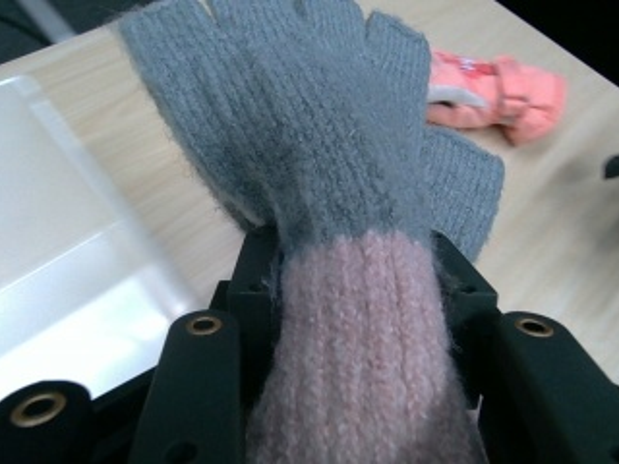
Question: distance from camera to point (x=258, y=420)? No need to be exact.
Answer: 70 mm

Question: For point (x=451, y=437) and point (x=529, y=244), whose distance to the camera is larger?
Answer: point (x=529, y=244)

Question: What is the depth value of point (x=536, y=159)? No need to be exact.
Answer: 425 mm

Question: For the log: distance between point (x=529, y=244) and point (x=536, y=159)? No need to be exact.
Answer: 104 mm

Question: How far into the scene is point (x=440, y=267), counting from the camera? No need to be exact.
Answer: 83 mm

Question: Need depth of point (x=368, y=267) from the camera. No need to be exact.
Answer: 76 mm

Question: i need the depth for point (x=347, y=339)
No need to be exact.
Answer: 69 mm

